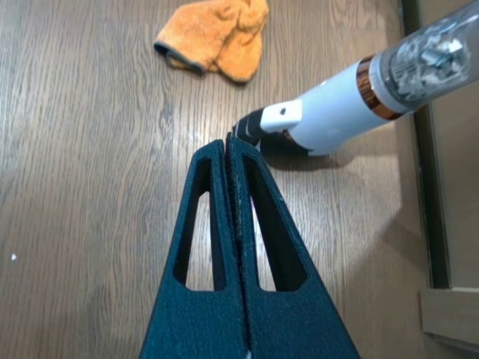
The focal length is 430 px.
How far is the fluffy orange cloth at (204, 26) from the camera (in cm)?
68.7
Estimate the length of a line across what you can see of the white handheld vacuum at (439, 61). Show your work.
Physical size ≈ 6.5 cm
Endpoints: (423, 28), (453, 90)
Size in the image = √((453 - 423)² + (90 - 28)²) = 69 px
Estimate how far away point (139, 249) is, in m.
0.625
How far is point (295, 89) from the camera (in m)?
0.692
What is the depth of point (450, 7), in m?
0.586
